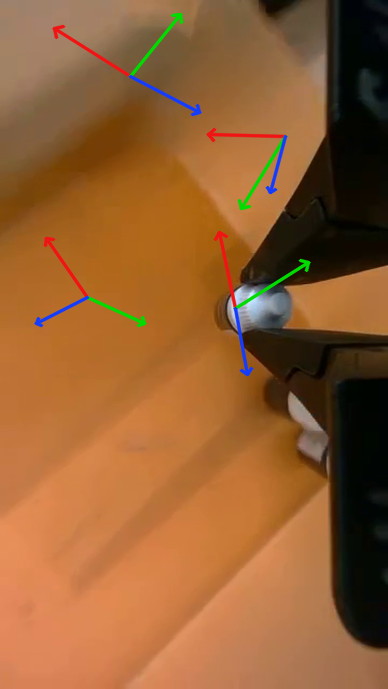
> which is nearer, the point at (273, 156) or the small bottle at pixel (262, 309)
the small bottle at pixel (262, 309)
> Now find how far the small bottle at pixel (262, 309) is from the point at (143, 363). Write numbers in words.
sixty-three millimetres
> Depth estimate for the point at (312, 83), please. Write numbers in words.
one hundred sixty millimetres
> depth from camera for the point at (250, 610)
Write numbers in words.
one hundred forty-nine millimetres
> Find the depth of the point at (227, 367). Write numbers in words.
one hundred fifty millimetres
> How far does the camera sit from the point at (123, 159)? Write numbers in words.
one hundred forty-four millimetres
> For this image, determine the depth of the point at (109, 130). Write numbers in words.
one hundred thirty-nine millimetres
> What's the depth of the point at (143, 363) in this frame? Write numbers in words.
one hundred forty-three millimetres
